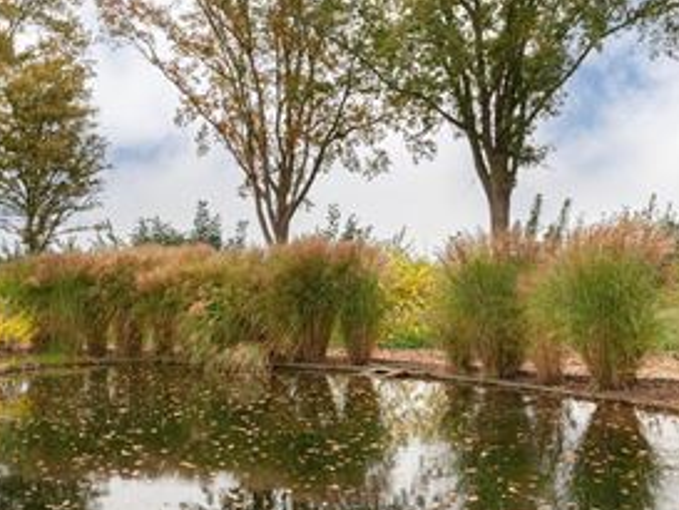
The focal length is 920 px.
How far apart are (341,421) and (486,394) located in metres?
2.32

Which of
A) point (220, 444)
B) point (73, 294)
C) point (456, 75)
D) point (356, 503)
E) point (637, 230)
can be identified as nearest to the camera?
point (356, 503)

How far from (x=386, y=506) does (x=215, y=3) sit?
807 inches

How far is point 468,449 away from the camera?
25.0 feet

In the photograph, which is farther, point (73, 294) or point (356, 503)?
point (73, 294)

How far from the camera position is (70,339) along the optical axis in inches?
539

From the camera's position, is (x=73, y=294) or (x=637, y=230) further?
(x=73, y=294)

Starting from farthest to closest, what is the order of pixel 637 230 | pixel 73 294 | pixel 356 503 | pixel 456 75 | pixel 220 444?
pixel 456 75 > pixel 73 294 > pixel 637 230 > pixel 220 444 > pixel 356 503

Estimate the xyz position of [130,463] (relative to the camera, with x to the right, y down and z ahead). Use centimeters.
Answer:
(-162, 161, 696)

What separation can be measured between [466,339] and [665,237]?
267 centimetres

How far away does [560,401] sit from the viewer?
9.95 meters

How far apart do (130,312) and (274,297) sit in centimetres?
243

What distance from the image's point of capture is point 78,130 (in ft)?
83.6

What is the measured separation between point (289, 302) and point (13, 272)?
468 centimetres

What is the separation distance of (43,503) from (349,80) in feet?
59.7

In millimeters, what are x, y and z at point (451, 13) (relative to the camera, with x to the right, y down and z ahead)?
(2193, -4942, 19085)

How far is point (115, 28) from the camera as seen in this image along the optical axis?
2538cm

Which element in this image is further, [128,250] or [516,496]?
[128,250]

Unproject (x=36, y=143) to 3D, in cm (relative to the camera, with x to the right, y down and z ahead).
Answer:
(-811, -300, 2347)

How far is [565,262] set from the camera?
9.84 meters

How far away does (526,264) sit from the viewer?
11128 mm

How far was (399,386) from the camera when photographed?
11.1 metres

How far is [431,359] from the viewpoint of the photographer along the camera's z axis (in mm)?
13293
